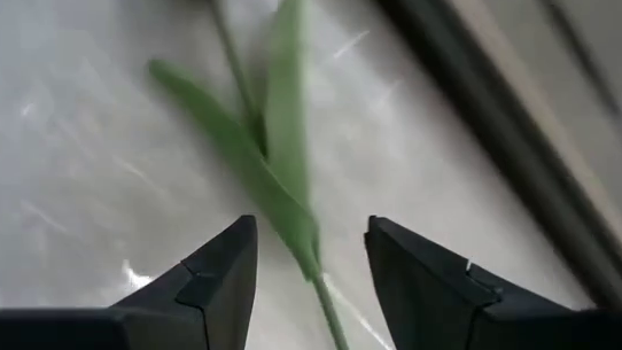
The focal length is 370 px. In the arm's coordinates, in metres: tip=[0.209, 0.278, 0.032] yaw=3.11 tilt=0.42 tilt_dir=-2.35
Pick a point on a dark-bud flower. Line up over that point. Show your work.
Dark-bud flower: pixel (254, 139)
Going straight down, the gripper lands at: (280, 211)
Error right in the image ~ -0.010 m
Error up in the image ~ 0.028 m
Image right, in the arm's axes = (cos(yaw), sin(yaw)) = (cos(3.11), sin(3.11)) = (-1.000, 0.032)
Image up, in the arm's axes = (-sin(yaw), cos(yaw)) = (-0.032, -1.000)
Move = error right * image right + error up * image up = -0.010 * (-1.000, 0.032) + 0.028 * (-0.032, -1.000) = (0.009, -0.028) m
Goal = tip + move = (0.209, 0.278) + (0.009, -0.028) = (0.218, 0.250) m
Distance to move = sqrt(0.009**2 + (-0.028)**2) = 0.029 m
Lined up before the move (within 0.02 m)? 0.029 >= 0.02, so no
